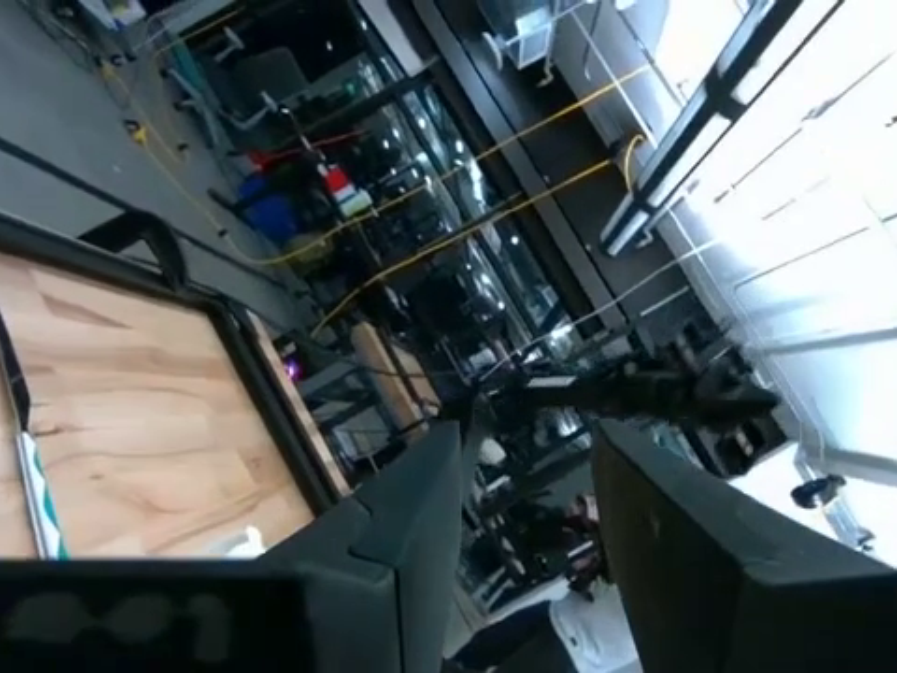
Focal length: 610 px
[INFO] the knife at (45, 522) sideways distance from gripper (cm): left 25.1
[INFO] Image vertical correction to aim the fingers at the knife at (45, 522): down
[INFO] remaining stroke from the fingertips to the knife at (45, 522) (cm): 18.0
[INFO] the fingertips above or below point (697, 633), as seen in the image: above
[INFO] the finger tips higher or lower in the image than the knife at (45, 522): higher
